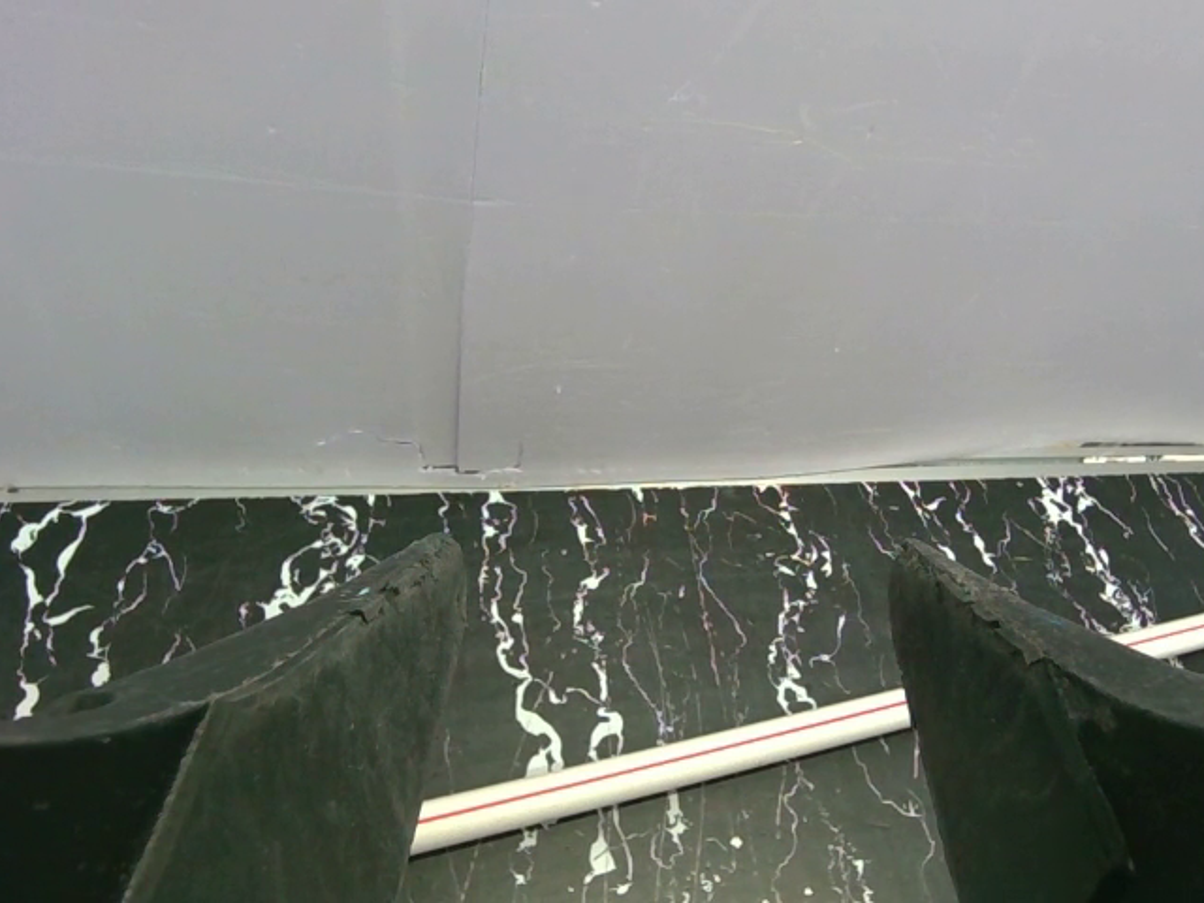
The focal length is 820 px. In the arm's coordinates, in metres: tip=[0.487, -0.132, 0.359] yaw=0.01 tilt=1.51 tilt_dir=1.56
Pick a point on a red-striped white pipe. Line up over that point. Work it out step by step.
Red-striped white pipe: pixel (493, 809)
Spot straight below the gripper: (527, 878)
Offset right in the picture ≈ -0.022 m
Offset up in the picture ≈ 0.029 m
Picture right, in the arm's axes = (cos(yaw), sin(yaw)) = (cos(0.01), sin(0.01)) = (1.000, 0.010)
Picture up, in the arm's axes = (-sin(yaw), cos(yaw)) = (-0.010, 1.000)
Move = offset right * picture right + offset up * picture up = -0.022 * (1.000, 0.010) + 0.029 * (-0.010, 1.000) = (-0.022, 0.029) m
Goal = tip + move = (0.487, -0.132) + (-0.022, 0.029) = (0.465, -0.103) m
Distance to move = sqrt((-0.022)^2 + 0.029^2) = 0.036 m
Lined up to begin with (within 0.02 m)? 0.036 >= 0.02, so no
